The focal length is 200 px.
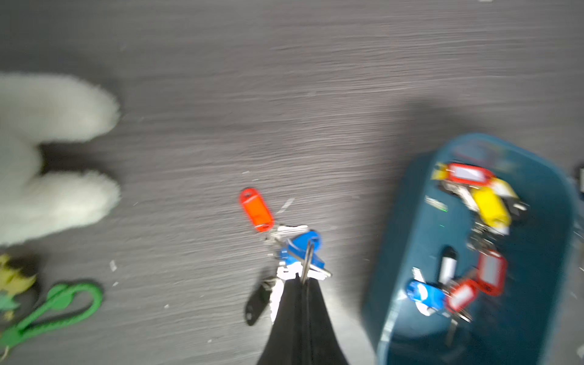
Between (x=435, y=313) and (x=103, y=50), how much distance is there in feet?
1.529

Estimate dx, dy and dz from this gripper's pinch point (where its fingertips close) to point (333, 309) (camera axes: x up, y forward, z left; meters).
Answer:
(-0.095, 0.142, -0.043)

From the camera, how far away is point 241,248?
8.89 inches

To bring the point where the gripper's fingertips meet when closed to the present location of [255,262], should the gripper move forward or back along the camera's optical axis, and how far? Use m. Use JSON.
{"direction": "forward", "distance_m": 0.132}

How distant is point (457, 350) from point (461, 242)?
0.124 metres

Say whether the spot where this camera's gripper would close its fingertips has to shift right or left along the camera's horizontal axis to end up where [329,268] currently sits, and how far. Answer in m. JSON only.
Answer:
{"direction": "right", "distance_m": 0.039}

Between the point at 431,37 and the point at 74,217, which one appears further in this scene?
the point at 431,37

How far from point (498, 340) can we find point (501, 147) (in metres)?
0.204

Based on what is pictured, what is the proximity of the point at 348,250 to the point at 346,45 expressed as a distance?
0.227m

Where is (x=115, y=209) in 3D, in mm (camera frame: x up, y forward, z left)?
(-32, 212, 188)

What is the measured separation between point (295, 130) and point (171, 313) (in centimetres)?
22.9

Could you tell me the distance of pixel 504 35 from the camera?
0.876 ft

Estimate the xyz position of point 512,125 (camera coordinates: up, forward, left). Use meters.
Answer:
(0.062, 0.266, -0.284)

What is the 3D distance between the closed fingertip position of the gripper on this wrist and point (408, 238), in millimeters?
138

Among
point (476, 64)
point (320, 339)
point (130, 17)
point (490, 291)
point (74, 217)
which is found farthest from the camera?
point (476, 64)

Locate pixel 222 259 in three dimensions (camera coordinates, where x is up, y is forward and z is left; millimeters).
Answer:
(-86, 223, 81)

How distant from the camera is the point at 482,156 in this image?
219mm

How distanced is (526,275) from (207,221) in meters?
0.349

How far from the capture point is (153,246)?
216 millimetres

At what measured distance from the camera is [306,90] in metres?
0.236

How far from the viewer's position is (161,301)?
0.216 meters

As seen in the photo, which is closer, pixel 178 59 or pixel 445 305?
pixel 178 59

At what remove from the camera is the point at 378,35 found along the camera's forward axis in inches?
9.73

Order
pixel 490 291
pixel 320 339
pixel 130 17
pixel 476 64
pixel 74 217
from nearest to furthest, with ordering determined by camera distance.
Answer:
1. pixel 320 339
2. pixel 74 217
3. pixel 130 17
4. pixel 490 291
5. pixel 476 64

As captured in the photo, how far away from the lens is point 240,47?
22.9 cm

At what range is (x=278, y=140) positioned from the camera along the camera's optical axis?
9.13 inches
